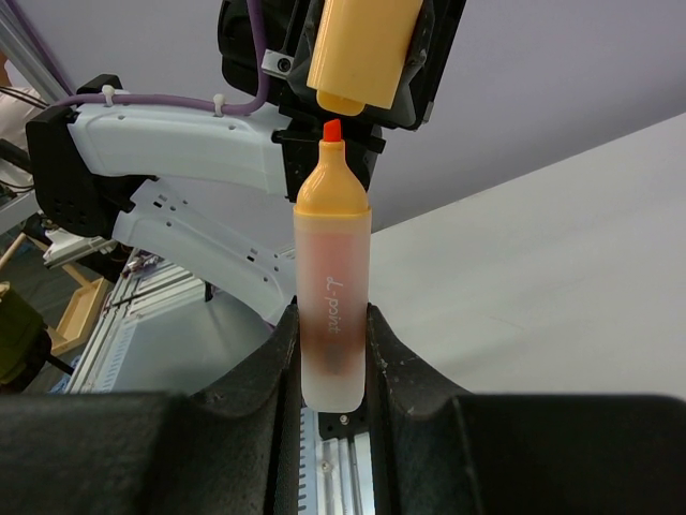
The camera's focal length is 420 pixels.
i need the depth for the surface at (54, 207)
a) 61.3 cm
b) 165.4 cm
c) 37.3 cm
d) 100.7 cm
c)
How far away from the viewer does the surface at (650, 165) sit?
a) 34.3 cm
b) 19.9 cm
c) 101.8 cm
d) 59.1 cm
d)
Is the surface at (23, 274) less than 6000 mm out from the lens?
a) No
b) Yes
b)
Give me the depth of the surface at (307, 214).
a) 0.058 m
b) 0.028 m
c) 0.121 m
c)
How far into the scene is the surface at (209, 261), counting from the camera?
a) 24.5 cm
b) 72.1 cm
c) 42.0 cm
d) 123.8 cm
c)
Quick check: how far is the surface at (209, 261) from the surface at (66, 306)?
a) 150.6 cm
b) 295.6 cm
b)
